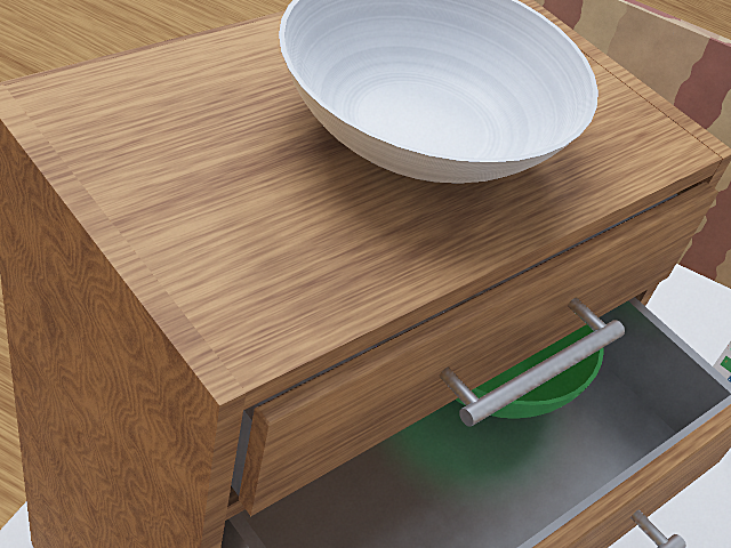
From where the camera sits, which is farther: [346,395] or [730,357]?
[730,357]

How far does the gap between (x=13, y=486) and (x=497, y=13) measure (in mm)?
1607

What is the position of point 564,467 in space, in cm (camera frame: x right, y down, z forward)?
(14.3, 13.9, 70.8)

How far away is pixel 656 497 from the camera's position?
0.653 meters

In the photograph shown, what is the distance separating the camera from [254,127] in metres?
0.585

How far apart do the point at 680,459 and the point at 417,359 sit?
21.3 centimetres

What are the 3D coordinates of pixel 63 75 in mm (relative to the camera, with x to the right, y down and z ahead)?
(-179, -117, 585)

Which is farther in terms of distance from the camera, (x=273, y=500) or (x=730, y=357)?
(x=730, y=357)

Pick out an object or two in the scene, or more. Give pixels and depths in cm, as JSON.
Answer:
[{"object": "bowl", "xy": [440, 83], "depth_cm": 64.3}]

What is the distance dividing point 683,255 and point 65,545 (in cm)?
120.9

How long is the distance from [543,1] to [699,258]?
1.688 ft

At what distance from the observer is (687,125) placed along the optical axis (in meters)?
0.671

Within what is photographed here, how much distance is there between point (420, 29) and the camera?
648mm

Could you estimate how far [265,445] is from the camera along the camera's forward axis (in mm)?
475

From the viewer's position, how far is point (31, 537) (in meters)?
0.923

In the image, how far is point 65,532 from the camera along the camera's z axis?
0.797 meters

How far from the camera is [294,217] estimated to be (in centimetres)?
53.8

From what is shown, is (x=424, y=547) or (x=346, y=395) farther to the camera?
(x=424, y=547)
